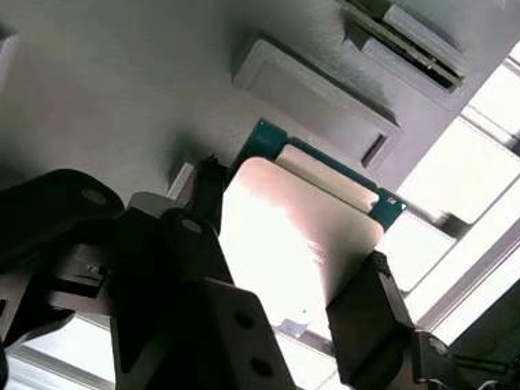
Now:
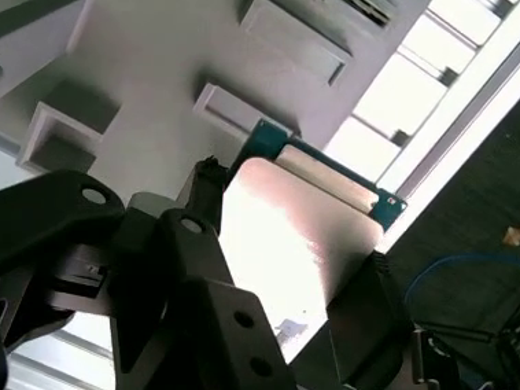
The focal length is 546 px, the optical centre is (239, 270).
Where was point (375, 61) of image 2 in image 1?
[430, 131]
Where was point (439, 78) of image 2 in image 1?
[511, 146]
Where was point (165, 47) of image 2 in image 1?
[126, 109]
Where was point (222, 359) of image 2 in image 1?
on the gripper
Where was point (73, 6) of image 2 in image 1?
out of view
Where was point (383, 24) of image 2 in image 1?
[450, 84]
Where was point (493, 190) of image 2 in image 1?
hidden
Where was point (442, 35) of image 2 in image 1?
out of view
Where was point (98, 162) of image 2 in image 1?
hidden
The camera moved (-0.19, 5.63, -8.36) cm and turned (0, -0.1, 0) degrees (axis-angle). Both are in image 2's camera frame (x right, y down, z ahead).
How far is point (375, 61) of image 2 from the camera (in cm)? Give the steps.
Same point in image 1: (430, 131)
Lens distortion: small
With the camera's turn undone = (430, 131) rotated by (0, 0.1, 0) degrees = (431, 131)
Shift in y = 131 - 61 = 70 px
Pixels from centre = 131 - 270 = -139 px
Depth = (focal length * move down - pixels from centre * move ahead) / shift = (546 * 5.63 - (-139) * (-8.36)) / 70 = (3073.98 - 1162.04) / 70 = 1911.94 / 70 = 27.3 cm
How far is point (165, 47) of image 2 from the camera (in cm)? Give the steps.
Same point in image 1: (126, 109)
Lens distortion: small
With the camera's turn undone = (126, 109) rotated by (0, 0.1, 0) degrees = (127, 109)
Shift in y = 109 - 47 = 62 px
Pixels from centre = 109 - 270 = -161 px
Depth = (focal length * move down - pixels from centre * move ahead) / shift = (546 * 5.63 - (-161) * (-8.36)) / 62 = (3073.98 - 1345.96) / 62 = 1728.02 / 62 = 27.9 cm
